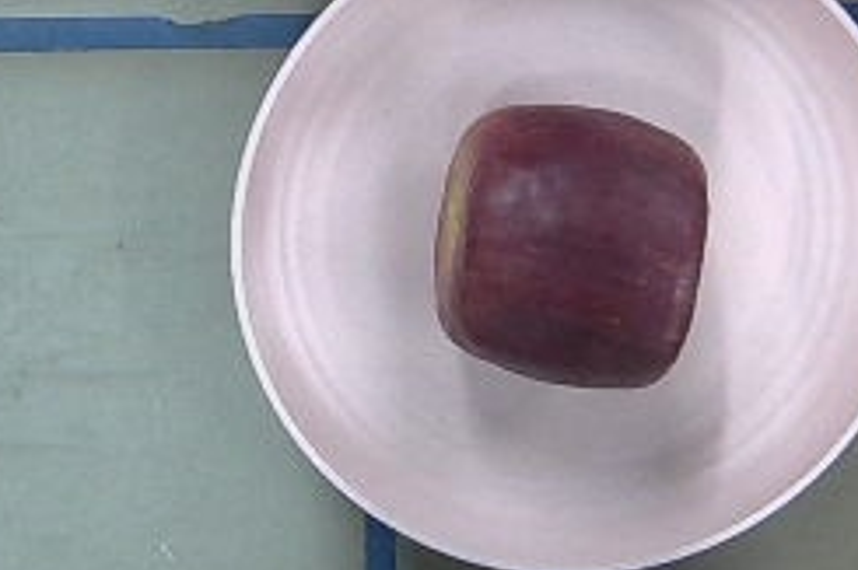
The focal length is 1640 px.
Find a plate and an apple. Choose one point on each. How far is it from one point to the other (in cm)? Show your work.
Plate: at (621, 5), depth: about 47.3 cm
Apple: at (576, 208), depth: about 41.0 cm
Gap across the image: about 6.1 cm
Depth gap = 47.3 - 41.0 = 6.3 cm
Total distance = sqrt(gap across the image^2 + depth gap^2) = sqrt(6.1^2 + 6.3^2) = 8.8 cm
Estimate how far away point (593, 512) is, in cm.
49.0
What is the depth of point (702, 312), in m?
0.492
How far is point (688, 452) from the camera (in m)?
0.492
